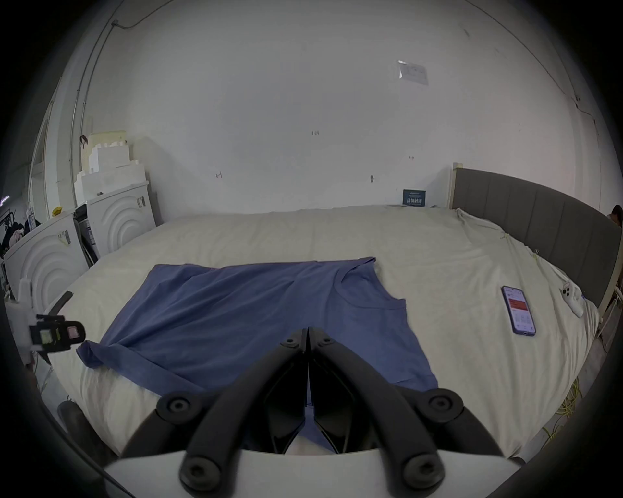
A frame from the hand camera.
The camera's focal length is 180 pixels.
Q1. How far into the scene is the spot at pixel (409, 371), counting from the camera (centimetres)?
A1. Somewhere near 19.5 centimetres.

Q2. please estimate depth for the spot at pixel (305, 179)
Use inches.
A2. About 42.0 inches from the camera.

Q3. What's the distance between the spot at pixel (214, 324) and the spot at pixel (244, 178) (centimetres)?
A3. Straight line: 100.5 centimetres.

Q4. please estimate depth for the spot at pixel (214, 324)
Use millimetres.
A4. About 286 millimetres.

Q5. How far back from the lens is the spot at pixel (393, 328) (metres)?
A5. Estimated at 0.268 metres.

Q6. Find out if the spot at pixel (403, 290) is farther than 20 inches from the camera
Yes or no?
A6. No

